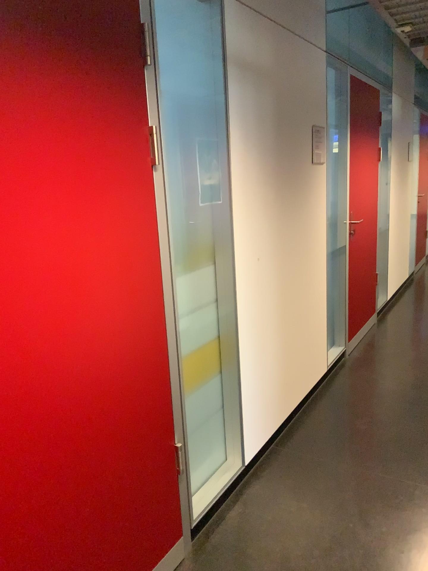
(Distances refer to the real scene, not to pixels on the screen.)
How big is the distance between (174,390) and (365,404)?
5.54 ft

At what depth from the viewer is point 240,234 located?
7.00 feet

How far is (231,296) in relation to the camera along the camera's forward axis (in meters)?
2.16

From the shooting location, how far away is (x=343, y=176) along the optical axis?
134 inches

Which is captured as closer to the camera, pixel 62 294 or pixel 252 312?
pixel 62 294

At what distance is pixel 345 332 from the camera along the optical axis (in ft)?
12.1

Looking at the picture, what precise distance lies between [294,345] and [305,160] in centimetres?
108

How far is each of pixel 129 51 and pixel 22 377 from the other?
3.24ft

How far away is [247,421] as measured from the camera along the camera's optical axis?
7.57 ft

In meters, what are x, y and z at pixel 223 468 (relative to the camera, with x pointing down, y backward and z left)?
(0.90, -2.25, -0.05)

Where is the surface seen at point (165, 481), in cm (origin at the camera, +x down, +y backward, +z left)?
(74, -174, 18)

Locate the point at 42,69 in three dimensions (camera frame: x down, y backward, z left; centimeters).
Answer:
(-52, -116, 42)

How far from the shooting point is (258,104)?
7.13 ft

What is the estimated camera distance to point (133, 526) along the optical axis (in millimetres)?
1586

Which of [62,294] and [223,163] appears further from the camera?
[223,163]

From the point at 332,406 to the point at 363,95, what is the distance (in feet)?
7.83

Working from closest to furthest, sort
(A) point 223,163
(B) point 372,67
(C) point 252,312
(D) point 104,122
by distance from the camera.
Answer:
1. (D) point 104,122
2. (A) point 223,163
3. (C) point 252,312
4. (B) point 372,67

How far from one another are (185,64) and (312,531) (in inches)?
77.8

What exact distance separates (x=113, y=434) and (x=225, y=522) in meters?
0.86

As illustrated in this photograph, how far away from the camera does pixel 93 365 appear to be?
139 cm

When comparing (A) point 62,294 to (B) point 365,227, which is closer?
(A) point 62,294

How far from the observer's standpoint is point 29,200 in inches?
45.7

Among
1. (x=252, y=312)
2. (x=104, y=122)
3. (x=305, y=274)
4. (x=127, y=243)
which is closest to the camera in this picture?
(x=104, y=122)
